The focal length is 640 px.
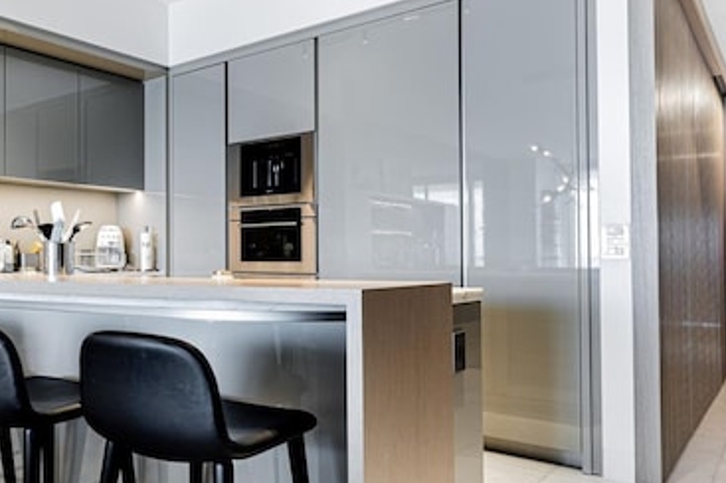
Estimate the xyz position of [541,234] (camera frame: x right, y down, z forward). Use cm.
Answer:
(84, -3, 327)

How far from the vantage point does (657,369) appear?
2.96 meters

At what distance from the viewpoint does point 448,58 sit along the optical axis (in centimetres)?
356

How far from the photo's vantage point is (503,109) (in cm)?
339

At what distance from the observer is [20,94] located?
4080 mm

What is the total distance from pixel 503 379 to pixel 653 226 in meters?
1.00

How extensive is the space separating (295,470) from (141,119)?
411cm

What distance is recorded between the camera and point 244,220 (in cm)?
441

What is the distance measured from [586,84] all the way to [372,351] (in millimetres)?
2256

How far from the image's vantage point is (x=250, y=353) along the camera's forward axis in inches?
67.3

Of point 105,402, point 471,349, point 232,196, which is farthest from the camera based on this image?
point 232,196

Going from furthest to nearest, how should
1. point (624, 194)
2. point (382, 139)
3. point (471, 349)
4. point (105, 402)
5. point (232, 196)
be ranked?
1. point (232, 196)
2. point (382, 139)
3. point (624, 194)
4. point (471, 349)
5. point (105, 402)

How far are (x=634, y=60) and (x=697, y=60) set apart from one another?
1.61 metres

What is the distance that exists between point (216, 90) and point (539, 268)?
2612 millimetres

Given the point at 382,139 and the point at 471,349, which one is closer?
the point at 471,349

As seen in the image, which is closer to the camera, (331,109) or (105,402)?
(105,402)

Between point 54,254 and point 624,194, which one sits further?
point 624,194

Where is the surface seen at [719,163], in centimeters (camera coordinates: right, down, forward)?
(271, -59, 547)

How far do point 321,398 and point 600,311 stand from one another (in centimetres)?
186

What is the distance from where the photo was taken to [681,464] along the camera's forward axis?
10.9 ft

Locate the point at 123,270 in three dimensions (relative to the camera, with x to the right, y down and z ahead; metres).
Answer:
(-1.93, 0.23, 4.96)

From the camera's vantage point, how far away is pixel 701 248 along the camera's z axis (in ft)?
14.4

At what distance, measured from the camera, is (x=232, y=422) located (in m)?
1.42
